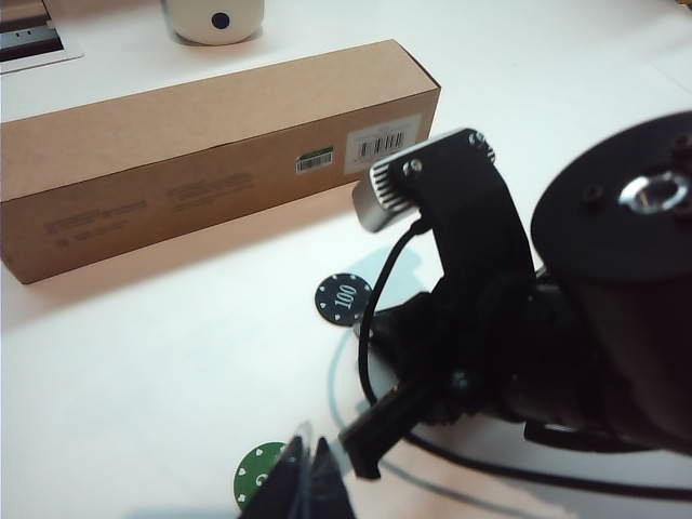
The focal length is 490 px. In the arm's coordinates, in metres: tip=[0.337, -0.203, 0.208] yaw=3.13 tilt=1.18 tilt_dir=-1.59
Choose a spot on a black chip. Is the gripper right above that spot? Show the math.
Black chip: at (342, 296)
Going straight down, the gripper lands: below the image
Gap right in the image: about 0.005 m
Gap up in the image: about 0.150 m
Image right, in the arm's axes = (cos(yaw), sin(yaw)) = (cos(3.13), sin(3.13)) = (-1.000, 0.012)
Image up, in the arm's axes = (-sin(yaw), cos(yaw)) = (-0.012, -1.000)
Move = gap right * image right + gap up * image up = 0.005 * (-1.000, 0.012) + 0.150 * (-0.012, -1.000) = (-0.007, -0.150) m
New position = tip + move = (0.337, -0.203) + (-0.007, -0.150) = (0.330, -0.353) m
Distance to move = sqrt((-0.007)^2 + (-0.150)^2) = 0.150 m
Lined up (within 0.02 m)? 0.150 >= 0.02, so no
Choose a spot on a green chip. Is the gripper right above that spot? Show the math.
Green chip: at (253, 470)
Going straight down, the gripper lands: below the image
Gap right in the image: about -0.036 m
Gap up in the image: about 0.043 m
Image right, in the arm's axes = (cos(yaw), sin(yaw)) = (cos(3.13), sin(3.13)) = (-1.000, 0.012)
Image up, in the arm's axes = (-sin(yaw), cos(yaw)) = (-0.012, -1.000)
Move = gap right * image right + gap up * image up = -0.036 * (-1.000, 0.012) + 0.043 * (-0.012, -1.000) = (0.035, -0.043) m
New position = tip + move = (0.337, -0.203) + (0.035, -0.043) = (0.372, -0.246) m
Distance to move = sqrt(0.035^2 + (-0.043)^2) = 0.055 m
Lined up (within 0.02 m)? 0.055 >= 0.02, so no
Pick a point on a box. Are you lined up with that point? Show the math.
Box: at (106, 178)
Going straight down, the gripper lands: below the image
Gap right in the image: about -0.128 m
Gap up in the image: about 0.173 m
Image right, in the arm's axes = (cos(yaw), sin(yaw)) = (cos(3.13), sin(3.13)) = (-1.000, 0.012)
Image up, in the arm's axes = (-sin(yaw), cos(yaw)) = (-0.012, -1.000)
Move = gap right * image right + gap up * image up = -0.128 * (-1.000, 0.012) + 0.173 * (-0.012, -1.000) = (0.126, -0.175) m
New position = tip + move = (0.337, -0.203) + (0.126, -0.175) = (0.463, -0.378) m
Distance to move = sqrt(0.126^2 + (-0.175)^2) = 0.216 m
Lined up (within 0.02 m)? 0.216 >= 0.02, so no
